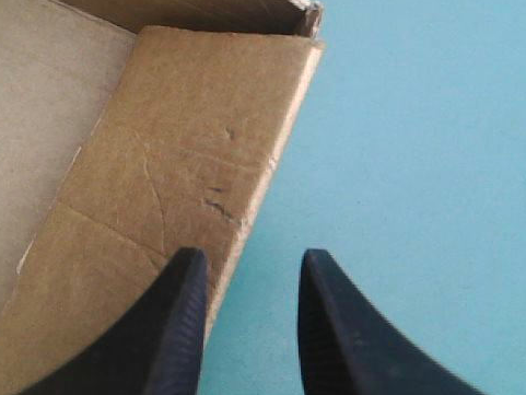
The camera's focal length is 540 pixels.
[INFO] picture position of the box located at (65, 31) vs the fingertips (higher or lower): Higher.
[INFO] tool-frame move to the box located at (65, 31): Left 9.3 cm, up 3.1 cm, forward 17.1 cm.
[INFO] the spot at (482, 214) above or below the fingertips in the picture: Above.
